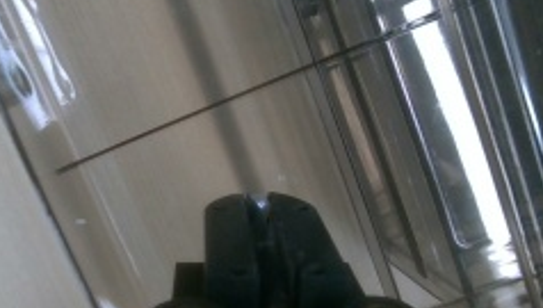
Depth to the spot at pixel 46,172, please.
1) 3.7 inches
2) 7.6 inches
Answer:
2
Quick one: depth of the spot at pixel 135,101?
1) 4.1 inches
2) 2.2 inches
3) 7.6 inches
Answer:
3
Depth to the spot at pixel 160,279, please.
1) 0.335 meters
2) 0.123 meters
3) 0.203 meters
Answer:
3
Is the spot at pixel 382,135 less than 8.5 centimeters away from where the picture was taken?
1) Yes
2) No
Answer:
2
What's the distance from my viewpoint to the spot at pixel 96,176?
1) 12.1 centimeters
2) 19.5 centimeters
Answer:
2
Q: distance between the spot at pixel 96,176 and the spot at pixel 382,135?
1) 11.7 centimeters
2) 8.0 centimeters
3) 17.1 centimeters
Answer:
1
